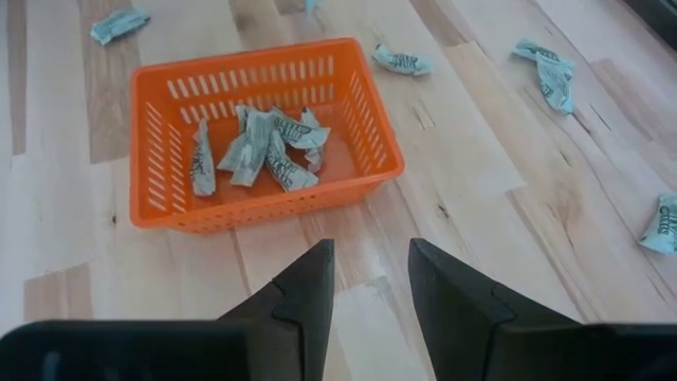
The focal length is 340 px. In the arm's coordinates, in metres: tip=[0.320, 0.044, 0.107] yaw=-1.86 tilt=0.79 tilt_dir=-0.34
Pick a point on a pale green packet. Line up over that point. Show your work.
Pale green packet: pixel (659, 238)
Spot straight below the gripper: (346, 302)
Error right in the picture ≈ 0.221 m
Error up in the picture ≈ 0.043 m
Picture right, in the arm's axes = (cos(yaw), sin(yaw)) = (cos(-1.86), sin(-1.86)) = (-0.285, -0.958)
Picture up, in the arm's axes = (-sin(yaw), cos(yaw)) = (0.958, -0.285)
Move = error right × picture right + error up × picture up = 0.221 × (-0.285, -0.958) + 0.043 × (0.958, -0.285) = (-0.022, -0.224) m
Goal = tip + move = (0.320, 0.044) + (-0.022, -0.224) = (0.298, -0.180) m
Distance to move = √((-0.022)² + (-0.224)²) = 0.225 m
Lined up before the move (within 0.02 m)? 0.225 ≥ 0.02, so no
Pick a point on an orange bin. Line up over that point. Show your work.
Orange bin: pixel (313, 74)
Spot straight below the gripper: (346, 302)
Error right in the picture ≈ -0.026 m
Error up in the picture ≈ 0.157 m
Picture right, in the arm's axes = (cos(yaw), sin(yaw)) = (cos(-1.86), sin(-1.86)) = (-0.285, -0.958)
Picture up, in the arm's axes = (-sin(yaw), cos(yaw)) = (0.958, -0.285)
Move = error right × picture right + error up × picture up = -0.026 × (-0.285, -0.958) + 0.157 × (0.958, -0.285) = (0.158, -0.020) m
Goal = tip + move = (0.320, 0.044) + (0.158, -0.020) = (0.478, 0.024) m
Distance to move = √(0.158² + (-0.020)²) = 0.159 m
Lined up before the move (within 0.02 m)? 0.159 ≥ 0.02, so no
